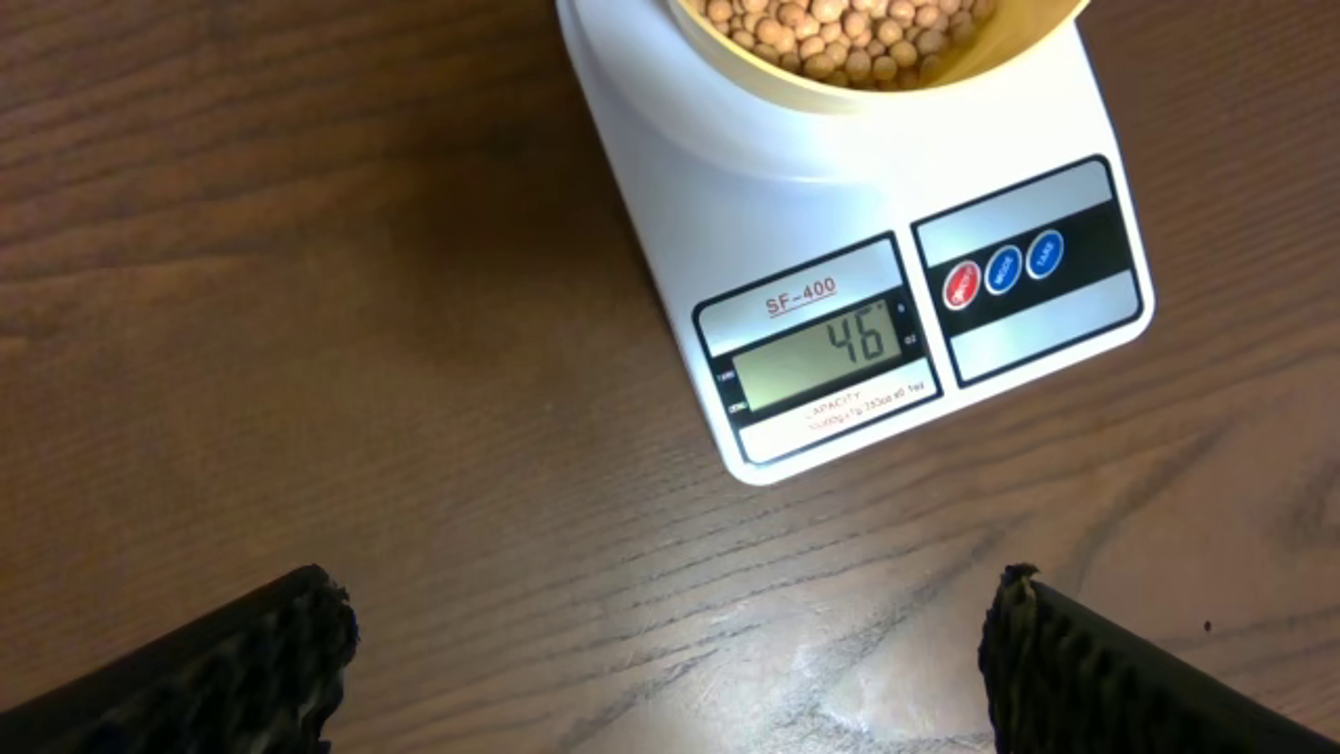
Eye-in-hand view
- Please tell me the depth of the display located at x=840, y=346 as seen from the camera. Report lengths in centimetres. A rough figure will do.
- 21 centimetres
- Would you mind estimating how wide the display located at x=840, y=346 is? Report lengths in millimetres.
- 19 millimetres
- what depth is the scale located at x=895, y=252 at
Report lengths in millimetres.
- 210 millimetres
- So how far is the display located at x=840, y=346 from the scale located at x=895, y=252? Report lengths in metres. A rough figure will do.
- 0.03 metres
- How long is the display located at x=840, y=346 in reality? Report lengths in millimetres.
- 51 millimetres
